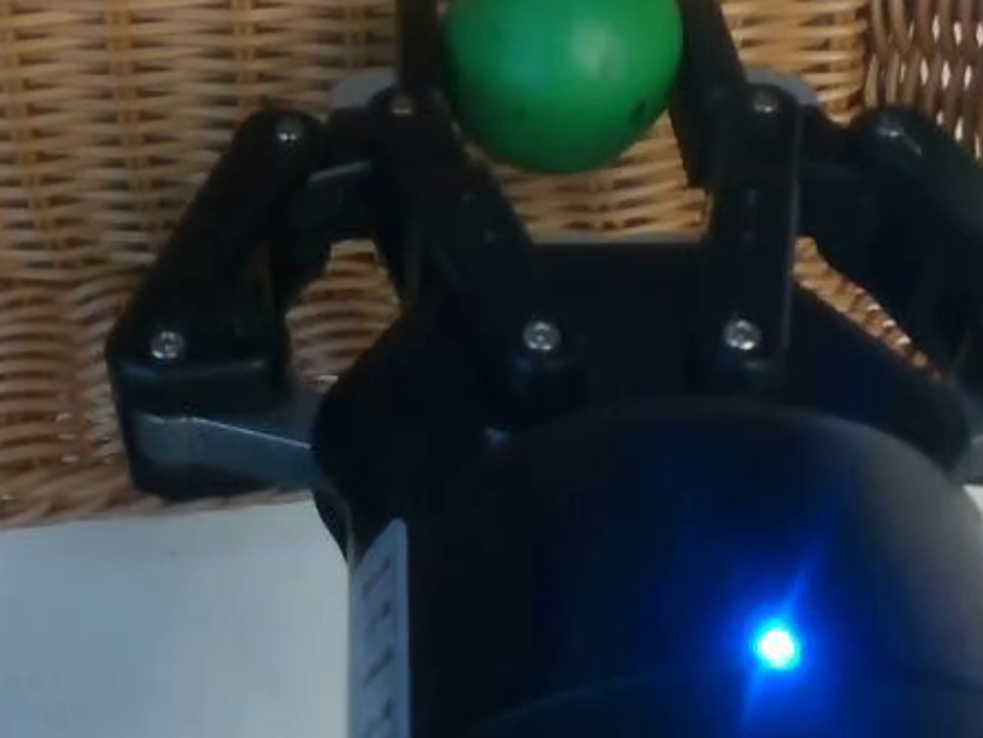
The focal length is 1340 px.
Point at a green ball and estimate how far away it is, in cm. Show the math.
Pixel: (564, 25)
Edges: (447, 48), (679, 48)
Apparent size = 679 - 447 = 232 px
Physical size ~ 3.6 cm
Distance from the camera = focal length * physical size / apparent size = 1340 * 3.6 / 232 = 20.8 cm
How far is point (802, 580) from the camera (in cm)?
10.7
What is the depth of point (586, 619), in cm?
10.6
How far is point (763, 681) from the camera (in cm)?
10.0
